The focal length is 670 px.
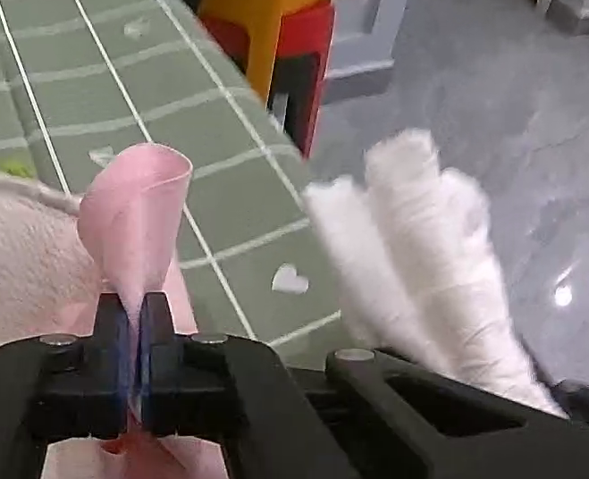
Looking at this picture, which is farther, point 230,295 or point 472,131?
point 472,131

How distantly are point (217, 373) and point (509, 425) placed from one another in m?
0.05

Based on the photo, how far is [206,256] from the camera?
10.90 inches

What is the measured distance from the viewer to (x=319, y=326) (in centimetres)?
26.7

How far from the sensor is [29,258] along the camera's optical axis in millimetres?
216

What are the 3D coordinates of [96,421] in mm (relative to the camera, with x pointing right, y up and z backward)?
(-29, -28, -96)

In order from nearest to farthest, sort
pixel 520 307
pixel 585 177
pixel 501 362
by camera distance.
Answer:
1. pixel 501 362
2. pixel 520 307
3. pixel 585 177

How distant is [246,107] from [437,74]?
150.2 centimetres

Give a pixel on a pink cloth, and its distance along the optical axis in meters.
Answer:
(138, 225), 0.138 meters

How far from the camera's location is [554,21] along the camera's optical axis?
2150mm

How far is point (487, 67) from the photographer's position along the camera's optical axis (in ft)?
6.00

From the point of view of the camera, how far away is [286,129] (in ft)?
3.37

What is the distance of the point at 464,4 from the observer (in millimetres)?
2052

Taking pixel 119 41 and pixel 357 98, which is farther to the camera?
pixel 357 98

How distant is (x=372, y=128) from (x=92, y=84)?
4.048ft

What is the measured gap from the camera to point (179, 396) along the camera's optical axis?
10.2cm

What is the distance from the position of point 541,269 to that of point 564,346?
0.19m

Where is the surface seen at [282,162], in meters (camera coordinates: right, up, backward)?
(-0.005, 0.037, -0.319)
